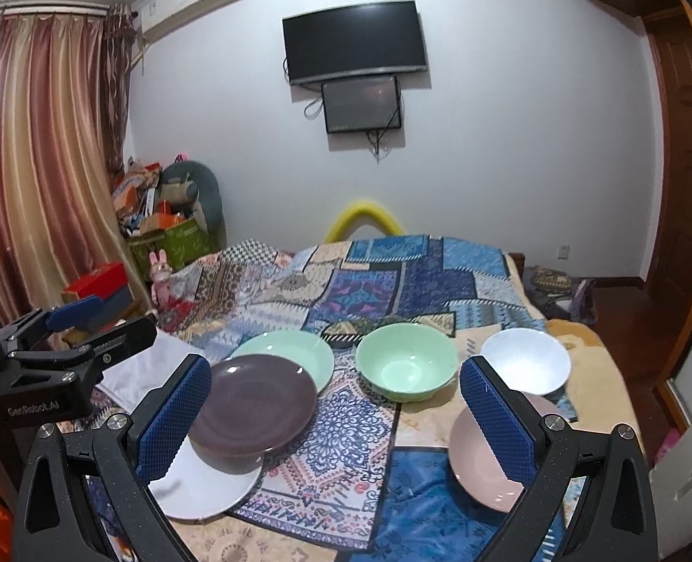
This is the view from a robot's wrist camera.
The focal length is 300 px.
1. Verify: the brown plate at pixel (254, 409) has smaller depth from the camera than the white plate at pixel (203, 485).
no
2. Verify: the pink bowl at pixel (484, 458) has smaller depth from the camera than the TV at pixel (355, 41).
yes
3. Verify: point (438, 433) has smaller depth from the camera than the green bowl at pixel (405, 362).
yes
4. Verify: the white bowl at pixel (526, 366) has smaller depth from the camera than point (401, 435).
no
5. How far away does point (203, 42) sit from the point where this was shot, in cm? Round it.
129 centimetres
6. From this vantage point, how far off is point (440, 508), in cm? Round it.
23 centimetres
